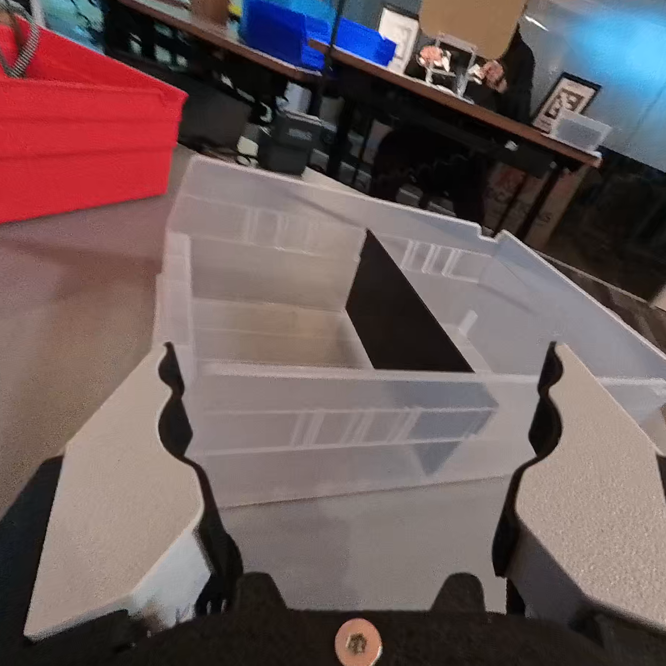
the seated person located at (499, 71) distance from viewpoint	188 centimetres.
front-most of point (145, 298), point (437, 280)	Point (145, 298).
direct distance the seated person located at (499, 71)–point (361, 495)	222 centimetres.
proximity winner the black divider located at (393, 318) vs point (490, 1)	The black divider located at (393, 318).
